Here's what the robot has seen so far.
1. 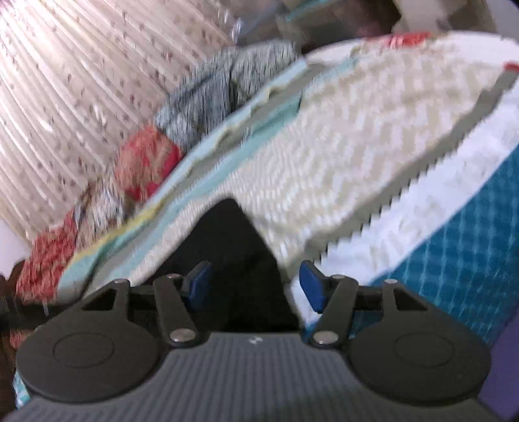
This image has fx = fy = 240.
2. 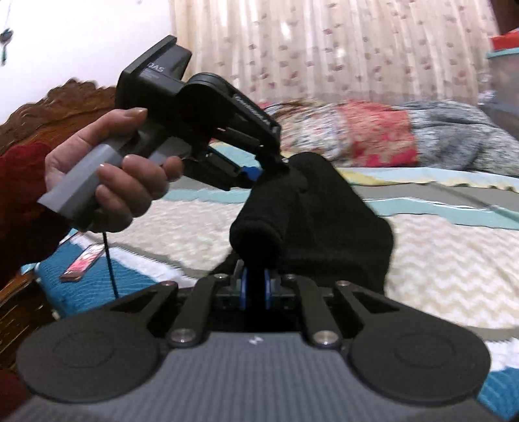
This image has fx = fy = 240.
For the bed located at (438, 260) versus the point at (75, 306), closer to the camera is the bed located at (438, 260).
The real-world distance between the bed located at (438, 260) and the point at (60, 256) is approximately 84.3 cm.
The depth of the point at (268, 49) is 126.5 cm.
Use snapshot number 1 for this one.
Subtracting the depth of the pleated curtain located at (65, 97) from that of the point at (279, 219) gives -76.9 cm.
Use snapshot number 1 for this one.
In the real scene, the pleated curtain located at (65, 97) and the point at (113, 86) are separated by 32.8 cm, point to point.
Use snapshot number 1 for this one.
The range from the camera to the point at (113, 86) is 109.1 cm.
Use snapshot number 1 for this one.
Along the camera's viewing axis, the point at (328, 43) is 59.8 cm out.
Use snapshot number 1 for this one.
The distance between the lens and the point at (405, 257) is 11.9 cm.
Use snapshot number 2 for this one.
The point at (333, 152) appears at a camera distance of 72.4 cm.
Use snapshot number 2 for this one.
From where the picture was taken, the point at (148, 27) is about 117.7 cm away.
